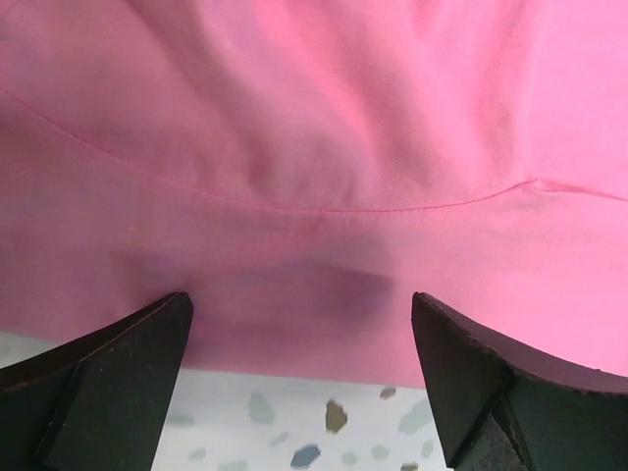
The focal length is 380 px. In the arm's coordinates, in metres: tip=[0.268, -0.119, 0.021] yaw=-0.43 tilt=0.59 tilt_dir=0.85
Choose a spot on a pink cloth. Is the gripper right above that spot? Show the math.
Pink cloth: pixel (295, 162)
Going straight down, the gripper lands at: (296, 293)
Offset right in the picture: about 0.000 m
Offset up in the picture: about 0.053 m
Picture right, in the arm's axes = (cos(yaw), sin(yaw)) = (cos(-0.43), sin(-0.43)) = (0.909, -0.417)
Picture up, in the arm's axes = (-sin(yaw), cos(yaw)) = (0.417, 0.909)
Move = offset right * picture right + offset up * picture up = 0.000 * (0.909, -0.417) + 0.053 * (0.417, 0.909) = (0.022, 0.048) m
Goal = tip + move = (0.268, -0.119) + (0.022, 0.048) = (0.290, -0.071) m
Distance to move = sqrt(0.022^2 + 0.048^2) = 0.053 m
Lined up (within 0.02 m)? 0.053 >= 0.02, so no
